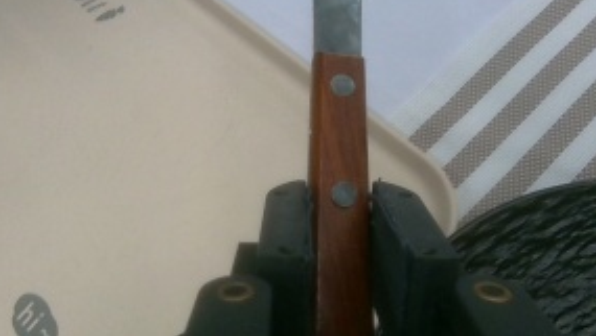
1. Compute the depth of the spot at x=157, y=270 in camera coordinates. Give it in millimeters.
213 mm
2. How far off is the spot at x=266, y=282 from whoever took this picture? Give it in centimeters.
6.9 cm
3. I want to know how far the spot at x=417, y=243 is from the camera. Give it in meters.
0.069 m
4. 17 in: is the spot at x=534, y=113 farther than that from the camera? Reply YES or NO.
NO
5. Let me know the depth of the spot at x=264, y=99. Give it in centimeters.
24.6 cm
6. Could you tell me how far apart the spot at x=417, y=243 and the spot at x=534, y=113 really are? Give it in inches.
7.2 in
